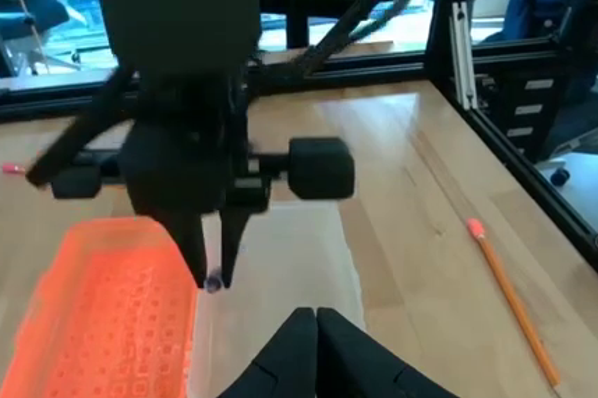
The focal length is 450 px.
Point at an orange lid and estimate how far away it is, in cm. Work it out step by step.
Location: (105, 337)
Opposite edges: (24, 318), (192, 316)
Apparent span = sqrt((192 - 24)^2 + (318 - 316)^2) = 168 px
True span: about 14.9 cm
Distance from the camera = focal length * true span / apparent span = 450 * 14.9 / 168 = 39.9 cm
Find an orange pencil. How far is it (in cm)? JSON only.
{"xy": [476, 228], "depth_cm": 46.4}
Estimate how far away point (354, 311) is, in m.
0.40
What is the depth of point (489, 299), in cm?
40.2
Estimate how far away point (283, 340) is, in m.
0.09
